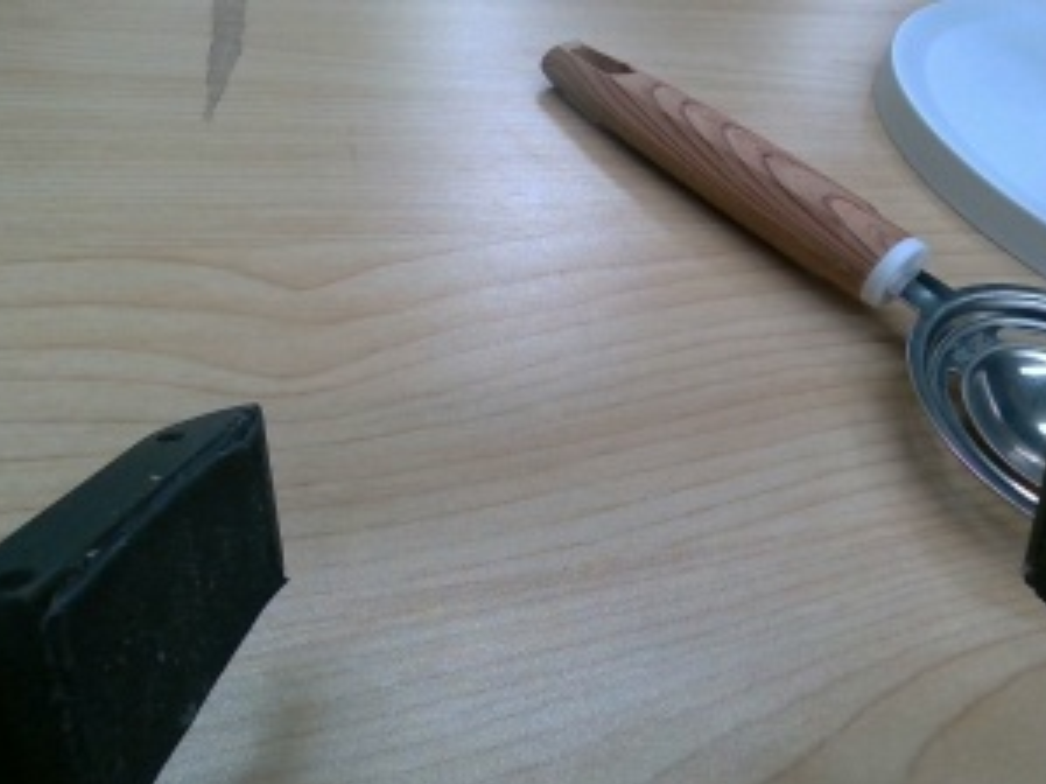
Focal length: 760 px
Is the handle neither left of the centre nor in the exact middle of the photo?
Answer:
yes
Would the handle be in the half of this photo touching the neighbouring image if the neighbour went on the right?
Answer:
yes
